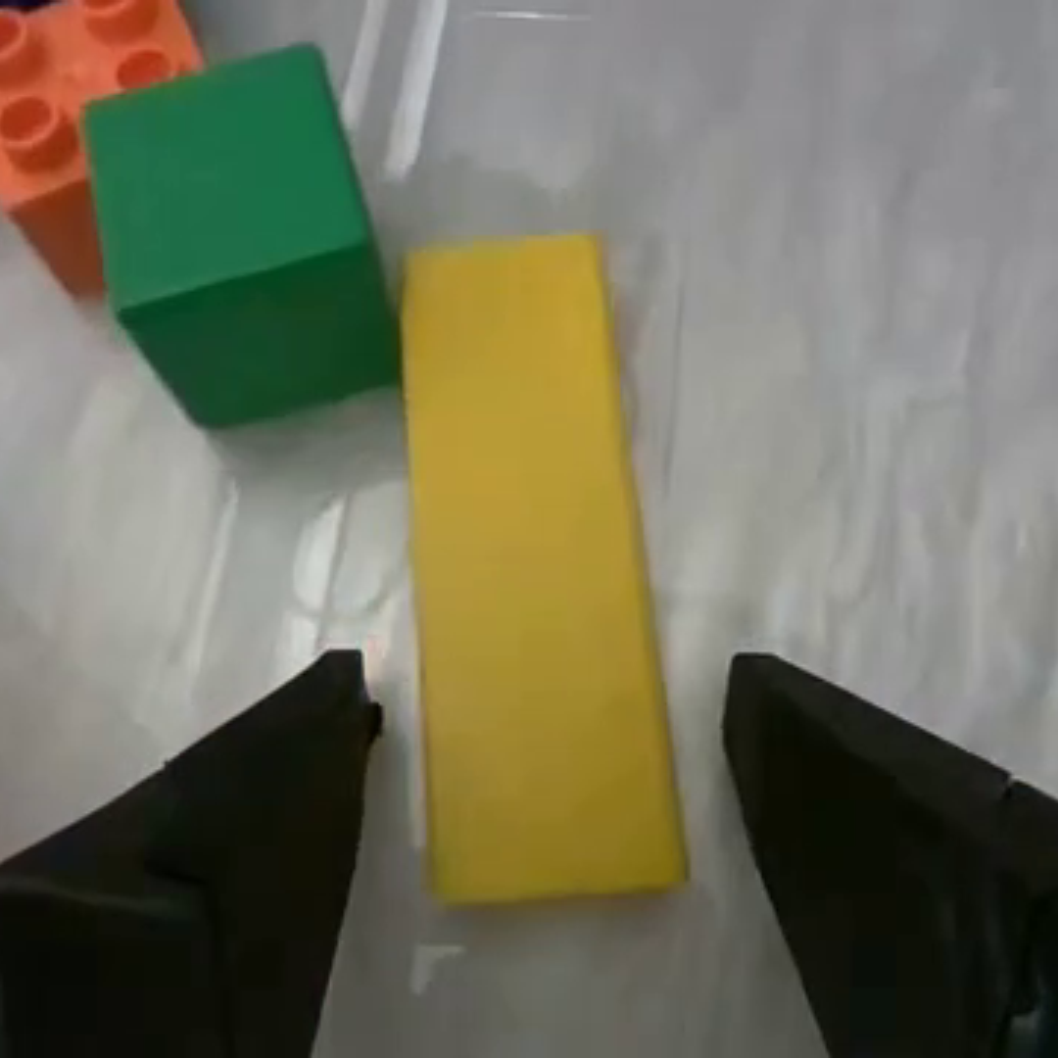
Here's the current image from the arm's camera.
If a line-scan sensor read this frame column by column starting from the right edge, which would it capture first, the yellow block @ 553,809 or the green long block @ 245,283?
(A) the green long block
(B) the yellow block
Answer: (B) the yellow block
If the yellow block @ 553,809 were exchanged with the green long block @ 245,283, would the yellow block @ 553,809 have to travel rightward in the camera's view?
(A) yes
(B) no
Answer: (B) no
